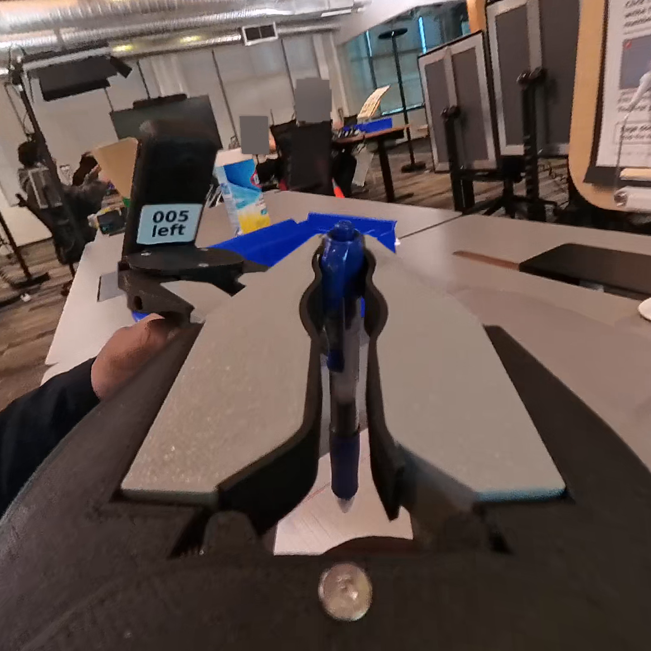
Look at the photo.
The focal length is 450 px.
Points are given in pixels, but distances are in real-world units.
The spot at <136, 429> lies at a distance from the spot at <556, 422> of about seven centimetres.
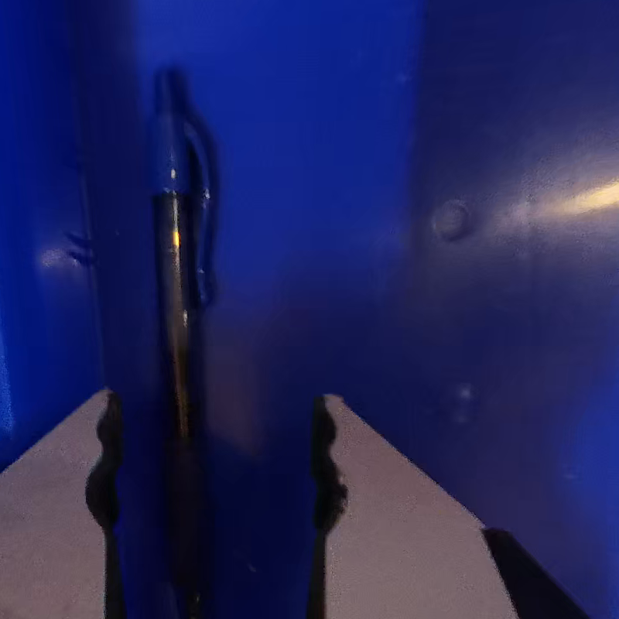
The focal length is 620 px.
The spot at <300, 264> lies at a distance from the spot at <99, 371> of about six centimetres.
